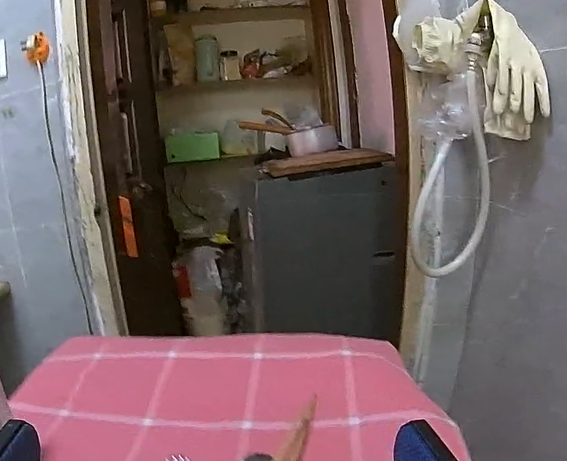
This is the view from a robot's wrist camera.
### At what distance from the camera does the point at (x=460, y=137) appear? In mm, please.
707

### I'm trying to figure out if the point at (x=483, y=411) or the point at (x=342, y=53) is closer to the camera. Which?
point at (x=483, y=411)

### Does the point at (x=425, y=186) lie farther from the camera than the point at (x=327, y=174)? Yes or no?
No

